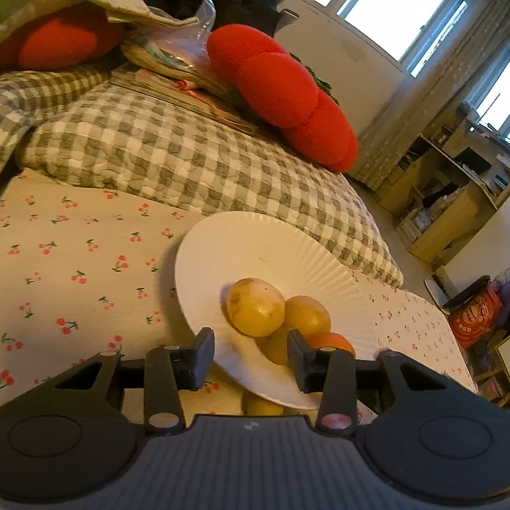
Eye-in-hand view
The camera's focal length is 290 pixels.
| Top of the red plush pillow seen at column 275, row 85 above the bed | 200 millimeters |
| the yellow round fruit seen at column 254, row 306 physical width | 47 millimeters |
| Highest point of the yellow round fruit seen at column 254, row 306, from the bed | 52 millimeters |
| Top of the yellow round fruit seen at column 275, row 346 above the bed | 43 millimeters |
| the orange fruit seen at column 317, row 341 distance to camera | 215 millimeters |
